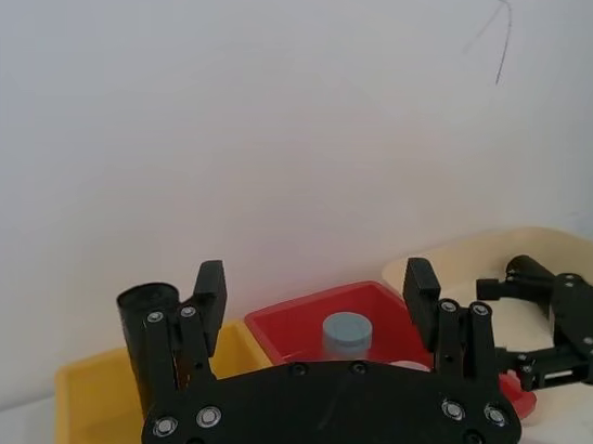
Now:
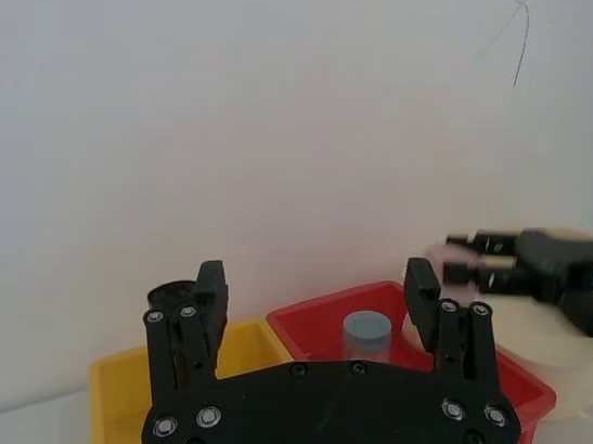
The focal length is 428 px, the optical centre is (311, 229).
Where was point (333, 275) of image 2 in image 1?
[313, 275]
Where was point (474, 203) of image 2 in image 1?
[455, 202]
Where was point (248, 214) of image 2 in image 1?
[225, 213]
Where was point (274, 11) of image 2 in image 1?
[253, 1]
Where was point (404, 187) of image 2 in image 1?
[386, 186]
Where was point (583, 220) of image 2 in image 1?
[562, 220]
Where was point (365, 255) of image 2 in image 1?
[346, 254]
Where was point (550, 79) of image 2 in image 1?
[531, 79]
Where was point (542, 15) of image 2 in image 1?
[524, 15]
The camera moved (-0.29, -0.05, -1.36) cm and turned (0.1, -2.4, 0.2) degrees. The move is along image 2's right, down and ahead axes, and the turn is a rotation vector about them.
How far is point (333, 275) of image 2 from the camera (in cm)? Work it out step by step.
Match in image 1: (313, 275)
Lens distortion: small
With the camera's turn undone = (313, 275) rotated by (-0.1, 2.4, -0.2) degrees = (331, 276)
Disparity in x = 331 - 333 = -2 px, too small to triangulate
Estimated depth ~ 58.2 cm
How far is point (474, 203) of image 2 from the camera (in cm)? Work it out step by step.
Match in image 1: (455, 202)
Lens distortion: small
With the camera's turn undone = (455, 202) rotated by (-0.1, 2.4, -0.2) degrees = (475, 202)
Disparity in x = 475 - 474 = 1 px, too small to triangulate
Estimated depth ~ 65.6 cm
